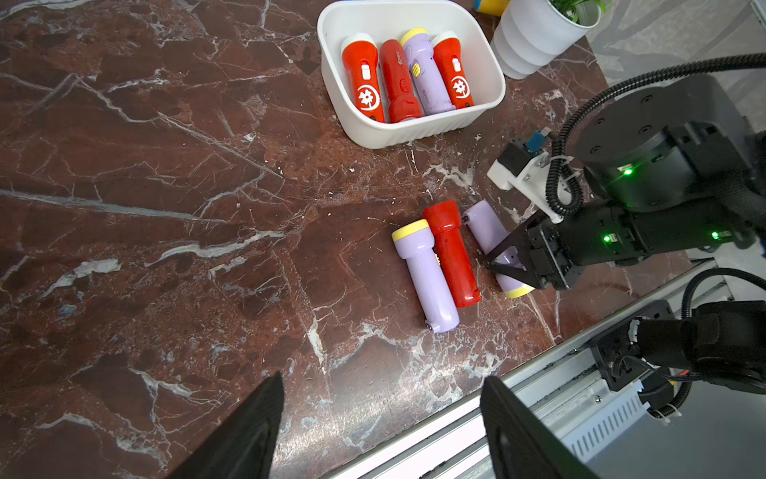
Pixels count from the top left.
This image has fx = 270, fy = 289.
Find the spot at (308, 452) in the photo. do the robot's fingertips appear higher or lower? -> Higher.
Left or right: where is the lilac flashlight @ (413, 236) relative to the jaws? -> Right.
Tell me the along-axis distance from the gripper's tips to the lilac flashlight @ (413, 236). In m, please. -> 0.207 meters.
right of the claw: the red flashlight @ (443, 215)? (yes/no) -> Yes.
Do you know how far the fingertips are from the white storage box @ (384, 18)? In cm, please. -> 41.7 centimeters.
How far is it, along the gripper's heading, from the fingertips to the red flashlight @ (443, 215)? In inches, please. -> 9.5 inches.
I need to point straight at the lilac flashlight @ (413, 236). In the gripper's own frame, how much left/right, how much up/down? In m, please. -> Right 0.037 meters, down 0.047 meters.
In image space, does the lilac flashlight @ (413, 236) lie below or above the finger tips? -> Above.
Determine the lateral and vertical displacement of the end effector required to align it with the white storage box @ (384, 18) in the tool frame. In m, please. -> Right 0.005 meters, up 0.171 meters.
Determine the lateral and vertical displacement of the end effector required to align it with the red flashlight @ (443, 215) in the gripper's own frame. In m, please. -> Right 0.076 meters, down 0.036 meters.
